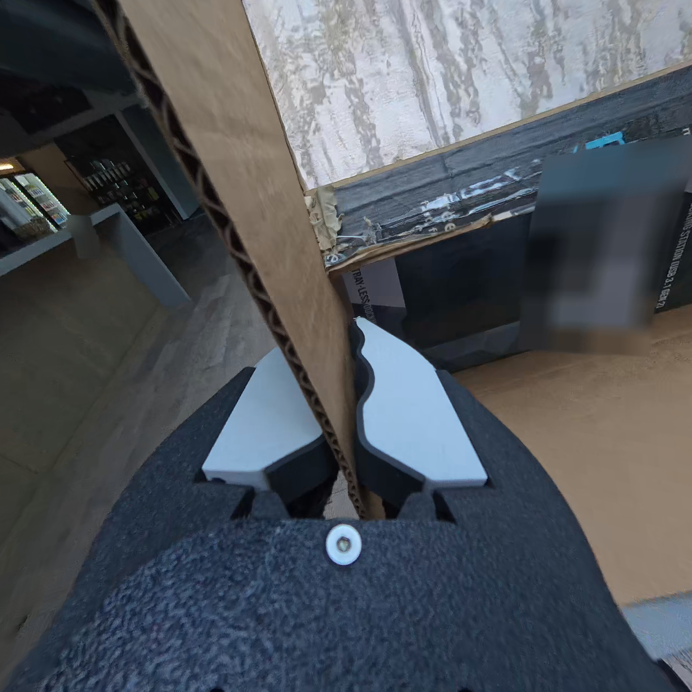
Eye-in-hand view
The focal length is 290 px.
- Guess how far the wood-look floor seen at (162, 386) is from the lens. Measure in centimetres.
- 212.7 centimetres.
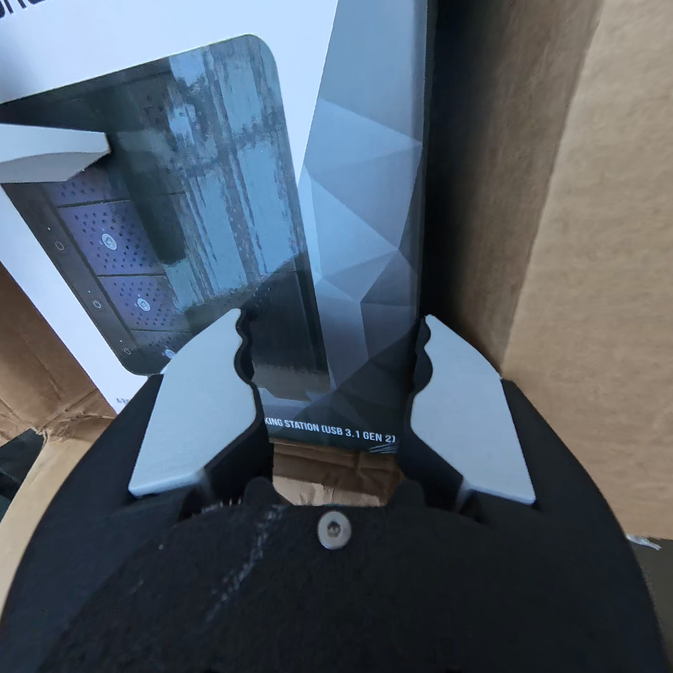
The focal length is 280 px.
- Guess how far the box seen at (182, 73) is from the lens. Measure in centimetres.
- 9.3 centimetres.
